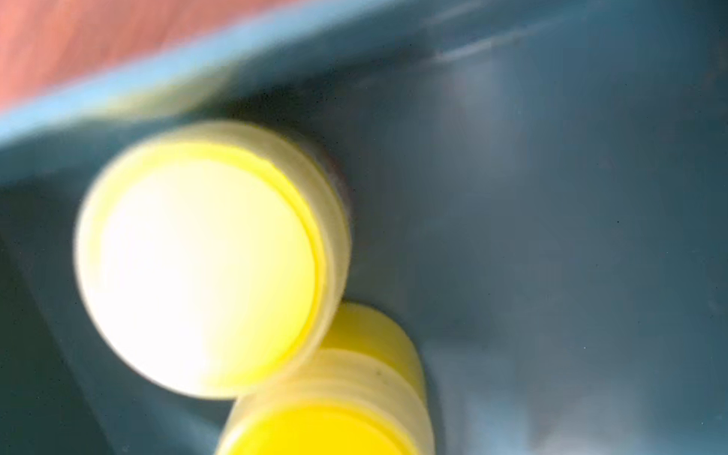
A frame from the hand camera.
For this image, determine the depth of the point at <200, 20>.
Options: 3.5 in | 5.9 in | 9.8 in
3.5 in
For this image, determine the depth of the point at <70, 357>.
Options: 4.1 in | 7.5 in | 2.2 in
4.1 in
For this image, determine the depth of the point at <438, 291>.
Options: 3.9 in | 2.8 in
3.9 in
